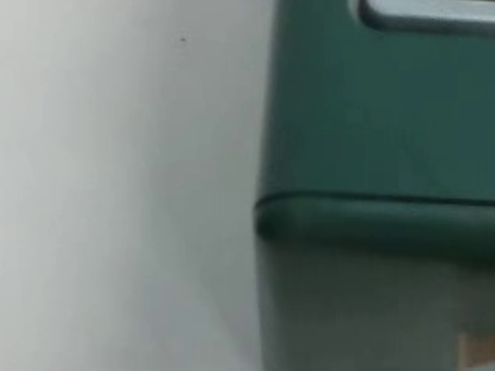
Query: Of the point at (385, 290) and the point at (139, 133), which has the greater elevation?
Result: point at (385, 290)
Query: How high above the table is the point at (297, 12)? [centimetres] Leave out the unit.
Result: 16.0
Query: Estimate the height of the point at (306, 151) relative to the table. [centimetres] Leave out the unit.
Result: 16.0
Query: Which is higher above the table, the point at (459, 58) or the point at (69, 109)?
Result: point at (459, 58)
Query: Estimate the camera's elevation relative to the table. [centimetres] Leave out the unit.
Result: 33.4
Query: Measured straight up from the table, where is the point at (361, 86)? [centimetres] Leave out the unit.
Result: 16.1
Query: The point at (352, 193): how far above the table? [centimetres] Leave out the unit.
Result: 16.0
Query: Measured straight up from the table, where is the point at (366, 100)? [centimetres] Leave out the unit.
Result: 16.1
